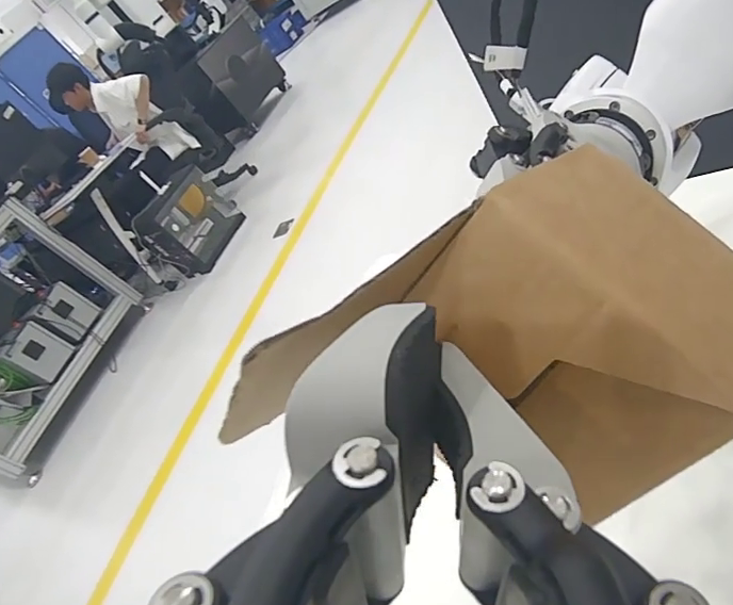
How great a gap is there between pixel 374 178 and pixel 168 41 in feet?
8.619

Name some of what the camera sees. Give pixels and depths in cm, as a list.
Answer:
- carton (603, 319): 10.9 cm

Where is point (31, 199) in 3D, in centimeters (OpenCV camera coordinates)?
(-184.0, -56.1, 301.1)

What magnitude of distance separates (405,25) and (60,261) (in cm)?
291.8

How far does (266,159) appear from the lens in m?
3.810

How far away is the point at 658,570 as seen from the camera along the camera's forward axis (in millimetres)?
309

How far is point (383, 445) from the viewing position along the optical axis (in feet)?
0.290

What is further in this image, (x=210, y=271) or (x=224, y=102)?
(x=224, y=102)

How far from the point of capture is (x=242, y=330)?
7.795 ft

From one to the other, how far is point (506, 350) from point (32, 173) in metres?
3.398

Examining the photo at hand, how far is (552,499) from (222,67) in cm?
467.4

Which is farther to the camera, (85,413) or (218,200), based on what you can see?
(218,200)

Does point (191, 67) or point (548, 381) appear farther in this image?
point (191, 67)

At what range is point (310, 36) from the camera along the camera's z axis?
221.40 inches

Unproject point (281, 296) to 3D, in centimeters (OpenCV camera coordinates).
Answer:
(-37.5, -2.3, 235.8)

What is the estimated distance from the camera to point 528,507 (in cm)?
7.7

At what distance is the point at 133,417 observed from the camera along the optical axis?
8.154ft

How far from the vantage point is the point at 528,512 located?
76mm
